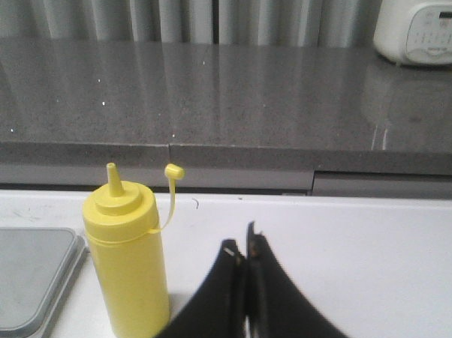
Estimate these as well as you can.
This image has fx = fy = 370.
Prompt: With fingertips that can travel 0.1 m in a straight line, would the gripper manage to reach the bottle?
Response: no

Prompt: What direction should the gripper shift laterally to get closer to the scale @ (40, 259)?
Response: left

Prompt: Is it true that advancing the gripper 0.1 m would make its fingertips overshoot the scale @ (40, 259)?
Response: no

